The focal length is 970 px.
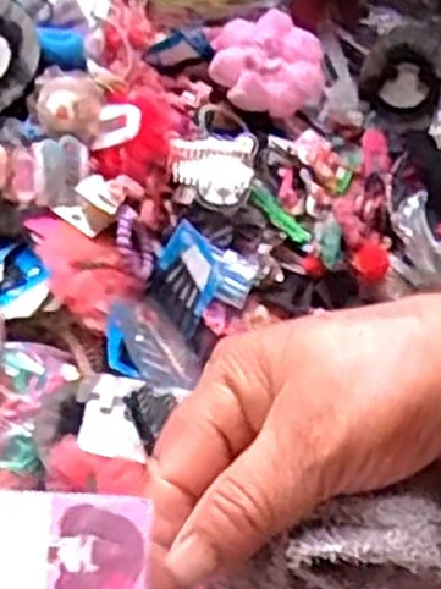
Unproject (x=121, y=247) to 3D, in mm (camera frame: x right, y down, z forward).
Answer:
(-81, -37, 833)

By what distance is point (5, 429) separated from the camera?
0.772 meters

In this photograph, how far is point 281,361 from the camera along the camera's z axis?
0.908 ft

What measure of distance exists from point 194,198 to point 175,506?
0.595 metres

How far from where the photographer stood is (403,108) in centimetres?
98.9

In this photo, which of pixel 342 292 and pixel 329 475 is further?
pixel 342 292

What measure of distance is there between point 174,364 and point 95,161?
0.182 m

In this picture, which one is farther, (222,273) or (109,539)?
(222,273)

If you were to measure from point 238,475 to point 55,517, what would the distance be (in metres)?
0.052

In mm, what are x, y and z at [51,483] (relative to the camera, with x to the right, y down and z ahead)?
(-133, 149, 767)

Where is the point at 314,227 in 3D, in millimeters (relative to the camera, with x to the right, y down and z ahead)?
(84, -58, 867)

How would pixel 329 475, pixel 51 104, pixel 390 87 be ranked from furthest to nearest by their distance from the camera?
1. pixel 390 87
2. pixel 51 104
3. pixel 329 475

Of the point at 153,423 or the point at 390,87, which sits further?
the point at 390,87

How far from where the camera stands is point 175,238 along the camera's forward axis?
2.753 feet

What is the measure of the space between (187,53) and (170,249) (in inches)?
7.47

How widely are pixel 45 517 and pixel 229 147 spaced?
2.051ft

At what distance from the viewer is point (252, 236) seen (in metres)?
0.887

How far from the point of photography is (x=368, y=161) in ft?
3.099

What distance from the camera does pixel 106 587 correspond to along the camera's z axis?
0.264 m

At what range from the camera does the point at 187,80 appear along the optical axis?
3.052 ft

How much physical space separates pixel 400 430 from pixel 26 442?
0.554 m

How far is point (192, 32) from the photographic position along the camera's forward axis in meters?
0.914

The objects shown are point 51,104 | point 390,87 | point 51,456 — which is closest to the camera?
point 51,456
